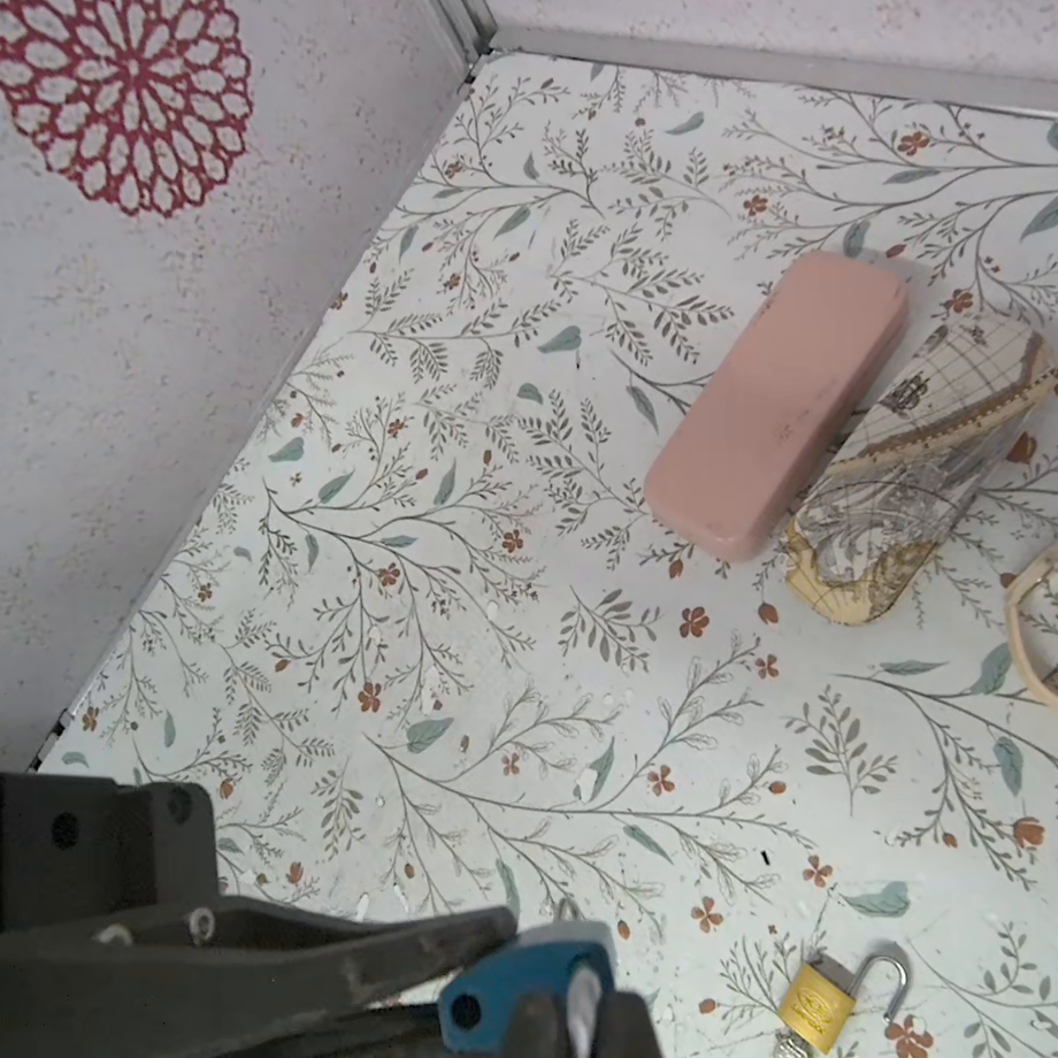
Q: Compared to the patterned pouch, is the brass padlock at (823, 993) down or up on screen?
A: down
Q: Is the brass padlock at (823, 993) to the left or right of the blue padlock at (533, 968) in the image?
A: right
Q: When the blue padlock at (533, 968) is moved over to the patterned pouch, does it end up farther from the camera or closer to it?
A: farther
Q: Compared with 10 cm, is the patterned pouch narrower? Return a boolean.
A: true
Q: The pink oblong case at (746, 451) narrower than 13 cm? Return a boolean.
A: true
